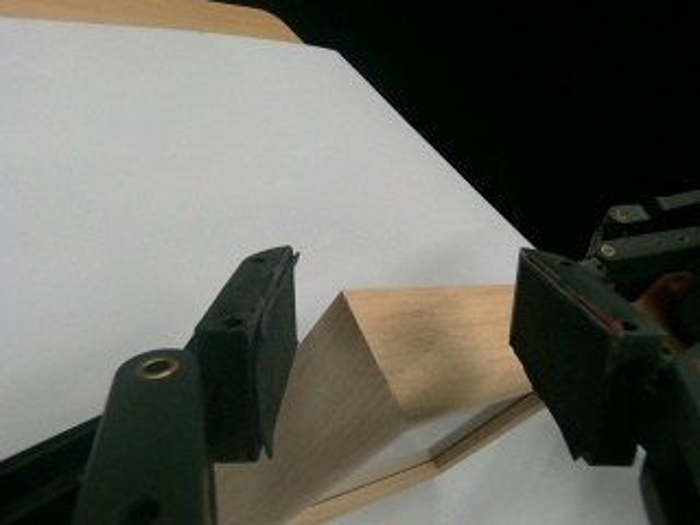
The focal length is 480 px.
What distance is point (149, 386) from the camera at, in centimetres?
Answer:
Roughly 6.1 cm from the viewpoint.
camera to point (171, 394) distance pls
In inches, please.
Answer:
Roughly 2.3 in from the viewpoint.
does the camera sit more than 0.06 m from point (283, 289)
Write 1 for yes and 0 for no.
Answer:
1
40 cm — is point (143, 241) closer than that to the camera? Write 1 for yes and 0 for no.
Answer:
1
